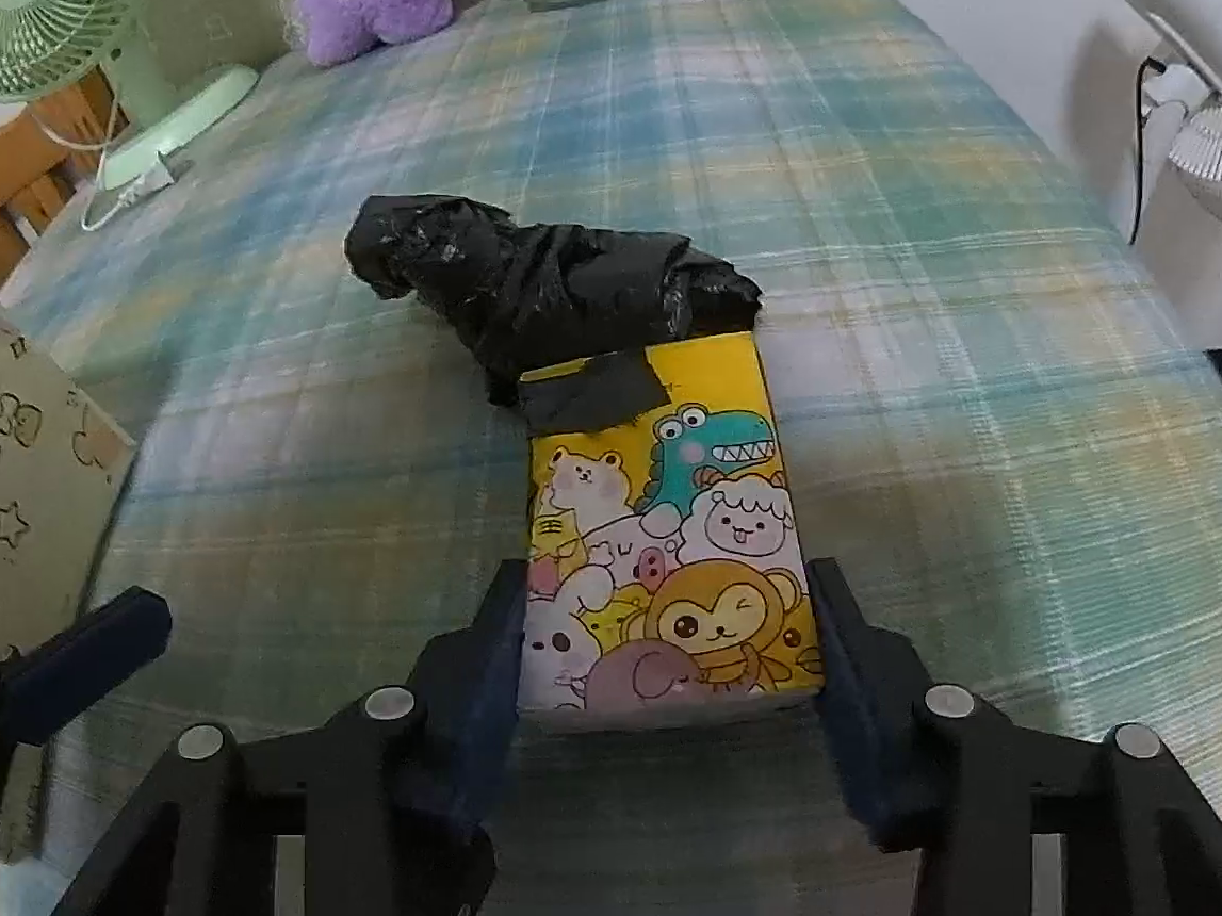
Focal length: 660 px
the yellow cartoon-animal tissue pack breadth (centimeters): 4.7
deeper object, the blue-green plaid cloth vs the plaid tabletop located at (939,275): blue-green plaid cloth
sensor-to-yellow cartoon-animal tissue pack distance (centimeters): 11.2
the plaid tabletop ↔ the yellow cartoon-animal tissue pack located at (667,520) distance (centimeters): 11.7
